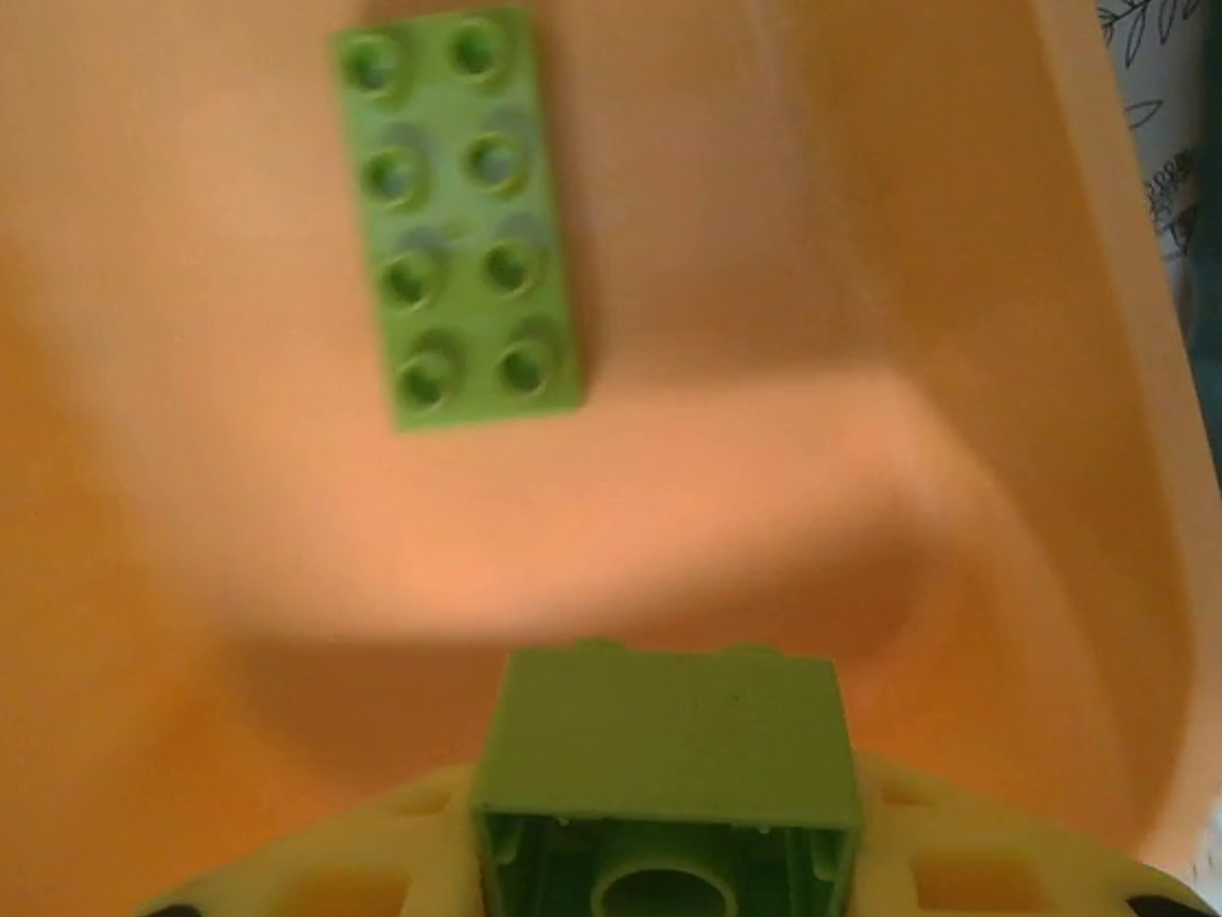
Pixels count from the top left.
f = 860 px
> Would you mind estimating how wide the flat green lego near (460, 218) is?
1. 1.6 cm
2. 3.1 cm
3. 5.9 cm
2
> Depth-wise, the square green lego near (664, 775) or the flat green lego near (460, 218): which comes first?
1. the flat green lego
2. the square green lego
2
